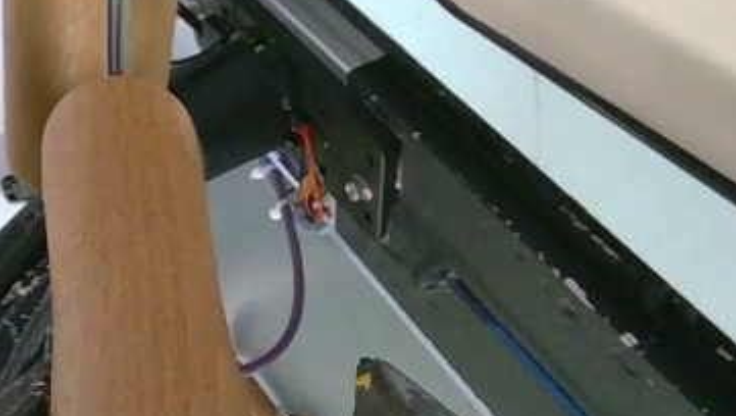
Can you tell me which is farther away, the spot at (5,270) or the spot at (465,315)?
the spot at (465,315)

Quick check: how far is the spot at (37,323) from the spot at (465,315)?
approx. 26.7 cm

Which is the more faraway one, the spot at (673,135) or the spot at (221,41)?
the spot at (221,41)

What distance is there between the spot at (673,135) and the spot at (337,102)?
approx. 19.2 cm

